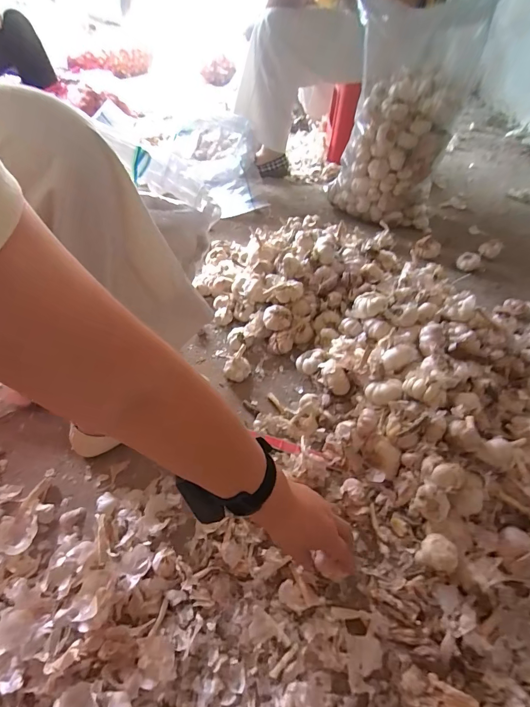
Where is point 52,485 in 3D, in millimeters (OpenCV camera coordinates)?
(-336, 208, 558)

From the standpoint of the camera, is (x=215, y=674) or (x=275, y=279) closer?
(x=215, y=674)

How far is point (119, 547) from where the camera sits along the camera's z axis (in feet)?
1.591

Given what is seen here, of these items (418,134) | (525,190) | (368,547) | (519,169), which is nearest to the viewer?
(368,547)

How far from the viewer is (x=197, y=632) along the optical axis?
0.426m

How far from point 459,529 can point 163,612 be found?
39.9cm

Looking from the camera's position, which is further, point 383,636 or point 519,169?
point 519,169

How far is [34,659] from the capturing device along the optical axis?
0.408 meters

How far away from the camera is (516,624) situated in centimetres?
44.3

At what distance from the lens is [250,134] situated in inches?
47.28

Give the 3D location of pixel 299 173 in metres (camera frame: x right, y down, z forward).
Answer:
(0.141, -0.737, 1.419)

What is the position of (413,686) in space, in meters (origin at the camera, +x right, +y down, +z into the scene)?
(0.163, 0.365, 0.401)

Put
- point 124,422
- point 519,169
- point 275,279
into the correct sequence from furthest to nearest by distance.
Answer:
1. point 519,169
2. point 275,279
3. point 124,422

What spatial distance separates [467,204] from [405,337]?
2.942 ft

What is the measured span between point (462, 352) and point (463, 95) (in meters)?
0.700

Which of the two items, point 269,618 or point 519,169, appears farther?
point 519,169

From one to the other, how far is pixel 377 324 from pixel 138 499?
515 mm

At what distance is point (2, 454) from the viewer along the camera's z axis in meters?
0.587

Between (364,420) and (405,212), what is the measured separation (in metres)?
0.806

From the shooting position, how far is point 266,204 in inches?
46.28

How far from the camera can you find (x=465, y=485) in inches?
19.84

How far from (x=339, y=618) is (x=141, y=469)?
34.9cm

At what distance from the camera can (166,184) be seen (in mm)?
614
